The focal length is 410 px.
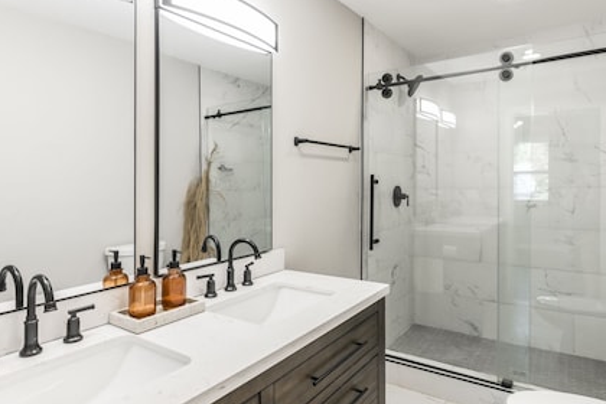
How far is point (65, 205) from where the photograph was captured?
1.19 m

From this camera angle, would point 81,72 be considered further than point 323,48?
No

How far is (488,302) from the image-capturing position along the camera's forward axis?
303cm

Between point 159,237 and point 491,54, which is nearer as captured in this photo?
point 159,237

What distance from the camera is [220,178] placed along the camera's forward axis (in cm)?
168

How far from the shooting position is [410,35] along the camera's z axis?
3.10 m

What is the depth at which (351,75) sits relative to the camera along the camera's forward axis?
105 inches

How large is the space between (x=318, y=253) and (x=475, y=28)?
6.65ft

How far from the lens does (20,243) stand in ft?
3.59

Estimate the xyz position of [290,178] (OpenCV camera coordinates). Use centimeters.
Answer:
(-6, -12, 210)

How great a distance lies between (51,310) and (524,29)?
10.9 feet

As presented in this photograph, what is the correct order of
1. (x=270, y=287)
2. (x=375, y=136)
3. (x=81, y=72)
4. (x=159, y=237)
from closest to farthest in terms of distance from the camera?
(x=81, y=72) < (x=159, y=237) < (x=270, y=287) < (x=375, y=136)

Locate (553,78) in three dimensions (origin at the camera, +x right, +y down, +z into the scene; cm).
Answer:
(148, -74, 246)

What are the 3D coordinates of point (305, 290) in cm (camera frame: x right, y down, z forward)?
(1, 36, 171)

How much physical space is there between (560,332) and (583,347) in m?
0.15

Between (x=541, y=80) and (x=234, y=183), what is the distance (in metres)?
1.97

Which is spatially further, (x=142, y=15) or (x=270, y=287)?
(x=270, y=287)

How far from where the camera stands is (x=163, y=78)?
1.44m

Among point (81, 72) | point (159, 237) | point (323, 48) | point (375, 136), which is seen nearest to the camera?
point (81, 72)

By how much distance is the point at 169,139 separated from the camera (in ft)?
4.83

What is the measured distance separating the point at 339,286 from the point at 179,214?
2.26ft

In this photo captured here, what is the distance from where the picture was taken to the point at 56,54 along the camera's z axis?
3.79 feet

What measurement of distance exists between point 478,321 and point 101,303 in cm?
266
